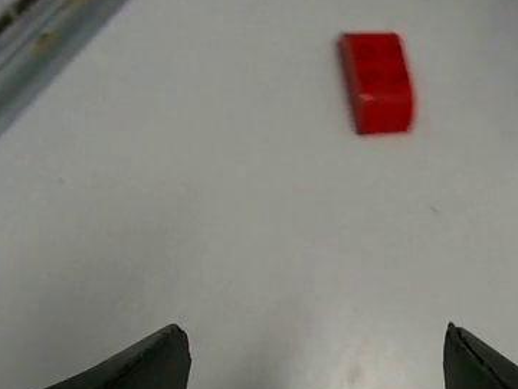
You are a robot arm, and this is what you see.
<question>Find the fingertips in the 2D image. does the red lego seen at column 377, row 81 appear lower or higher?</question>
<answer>Higher.</answer>
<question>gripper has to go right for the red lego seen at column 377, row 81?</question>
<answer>Yep.</answer>
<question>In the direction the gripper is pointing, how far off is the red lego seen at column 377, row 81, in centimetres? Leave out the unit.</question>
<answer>19.6</answer>
